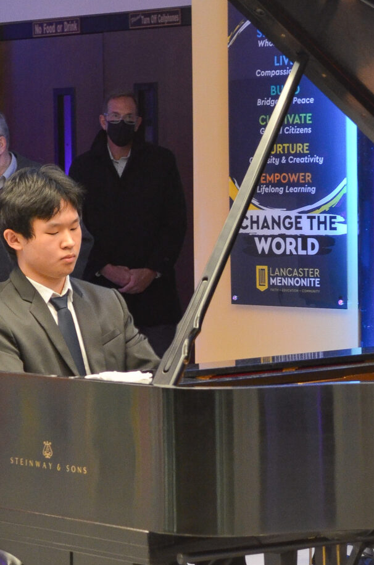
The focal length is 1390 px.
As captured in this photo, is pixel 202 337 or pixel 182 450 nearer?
pixel 182 450

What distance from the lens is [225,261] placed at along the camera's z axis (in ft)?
8.16

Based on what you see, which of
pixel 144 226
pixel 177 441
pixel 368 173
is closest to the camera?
pixel 177 441

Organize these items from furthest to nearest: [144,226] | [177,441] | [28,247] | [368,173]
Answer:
[144,226], [368,173], [28,247], [177,441]

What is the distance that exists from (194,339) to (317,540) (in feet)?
1.88

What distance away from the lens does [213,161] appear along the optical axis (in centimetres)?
559

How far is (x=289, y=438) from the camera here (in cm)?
236

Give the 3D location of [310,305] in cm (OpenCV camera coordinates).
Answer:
(47, 9, 534)

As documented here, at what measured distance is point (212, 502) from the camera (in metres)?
2.33

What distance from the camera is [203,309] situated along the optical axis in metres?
2.43

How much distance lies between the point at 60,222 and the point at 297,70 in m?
0.69

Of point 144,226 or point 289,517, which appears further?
point 144,226

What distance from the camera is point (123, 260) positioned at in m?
6.35

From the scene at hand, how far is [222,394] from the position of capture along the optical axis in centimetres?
234

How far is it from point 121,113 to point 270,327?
1333 mm

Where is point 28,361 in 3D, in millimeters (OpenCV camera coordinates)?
(-349, 172, 3047)

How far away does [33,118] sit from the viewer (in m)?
7.99

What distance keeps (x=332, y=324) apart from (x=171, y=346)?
293 cm

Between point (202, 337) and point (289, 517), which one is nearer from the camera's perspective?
point (289, 517)

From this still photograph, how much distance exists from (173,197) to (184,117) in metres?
1.13

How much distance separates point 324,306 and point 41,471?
286cm

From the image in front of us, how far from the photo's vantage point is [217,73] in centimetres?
558

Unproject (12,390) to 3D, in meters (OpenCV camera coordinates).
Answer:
(-0.33, 0.20, 2.60)
